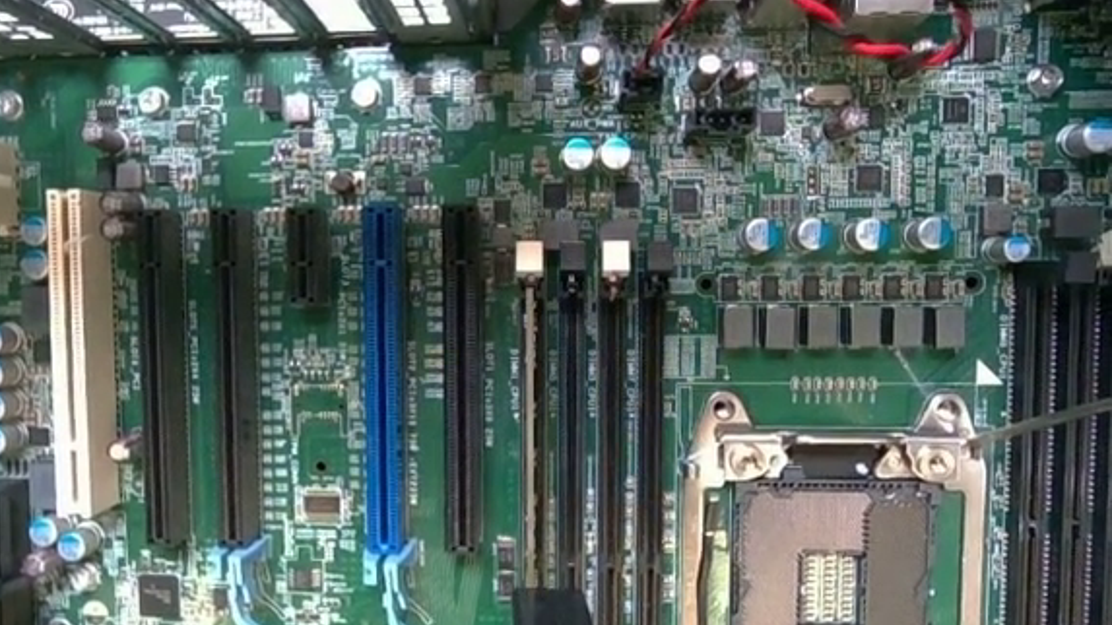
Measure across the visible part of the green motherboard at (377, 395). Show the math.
Real size ~ 26.1 cm
Edges: (30, 406), (1012, 375)
Size in the image = sqrt((1012 - 30)**2 + (406 - 375)**2) = 982 px
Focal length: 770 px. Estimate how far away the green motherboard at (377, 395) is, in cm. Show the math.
Distance = focal length * real size / size in the image = 770 * 26.1 / 982 = 20.5 cm
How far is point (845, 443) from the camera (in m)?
0.194
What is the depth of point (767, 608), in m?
0.198
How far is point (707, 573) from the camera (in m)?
0.199
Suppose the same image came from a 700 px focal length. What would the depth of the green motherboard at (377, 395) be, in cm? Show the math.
Distance = focal length * real size / size in the image = 700 * 26.1 / 982 = 18.6 cm
